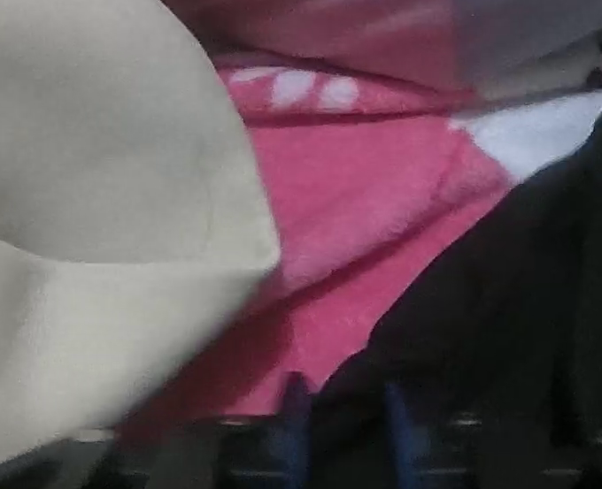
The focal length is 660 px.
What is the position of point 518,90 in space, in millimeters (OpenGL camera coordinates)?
(73, 52, -211)

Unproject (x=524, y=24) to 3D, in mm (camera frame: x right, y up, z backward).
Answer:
(68, 68, -186)

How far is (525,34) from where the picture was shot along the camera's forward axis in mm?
190

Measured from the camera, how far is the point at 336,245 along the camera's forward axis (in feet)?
0.579

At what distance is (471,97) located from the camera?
0.691 feet

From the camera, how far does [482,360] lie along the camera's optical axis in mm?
147

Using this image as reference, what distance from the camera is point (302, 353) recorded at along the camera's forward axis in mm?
164

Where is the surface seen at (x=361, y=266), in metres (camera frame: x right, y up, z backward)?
(0.016, -0.006, -0.178)

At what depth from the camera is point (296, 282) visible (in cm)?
17.3

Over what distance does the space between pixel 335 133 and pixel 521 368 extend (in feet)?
0.323

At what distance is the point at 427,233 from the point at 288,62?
0.273ft

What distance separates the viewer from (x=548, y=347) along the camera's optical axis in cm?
14.9

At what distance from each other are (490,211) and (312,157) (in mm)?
56

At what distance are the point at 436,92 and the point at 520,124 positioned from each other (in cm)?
3.0

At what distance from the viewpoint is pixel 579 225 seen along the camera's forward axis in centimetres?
17.3

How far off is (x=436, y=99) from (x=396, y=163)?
0.032 meters

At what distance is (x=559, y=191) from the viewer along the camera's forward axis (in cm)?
18.2
